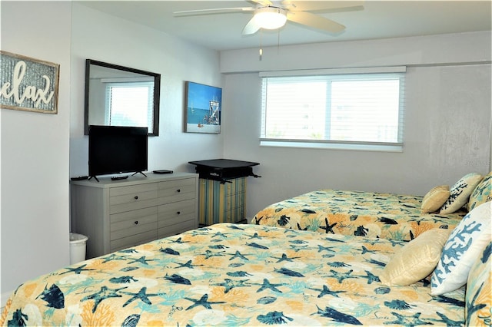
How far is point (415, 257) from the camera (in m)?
1.74
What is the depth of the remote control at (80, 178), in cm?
386.1
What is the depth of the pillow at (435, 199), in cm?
345.9
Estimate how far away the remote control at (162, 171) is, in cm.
468.8
